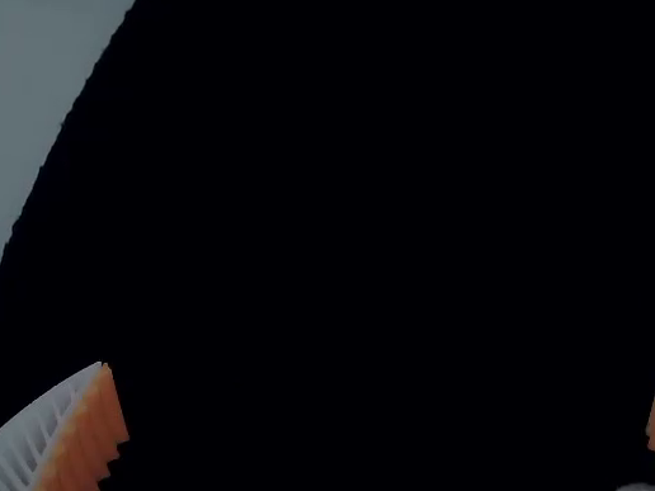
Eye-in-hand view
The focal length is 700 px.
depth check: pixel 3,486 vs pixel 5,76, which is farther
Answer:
Pixel 5,76.
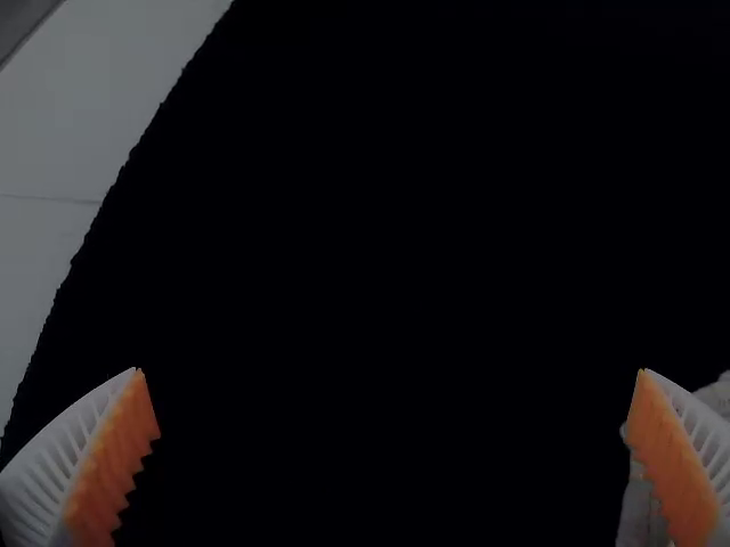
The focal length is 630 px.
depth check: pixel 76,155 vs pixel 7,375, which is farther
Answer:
Pixel 76,155.
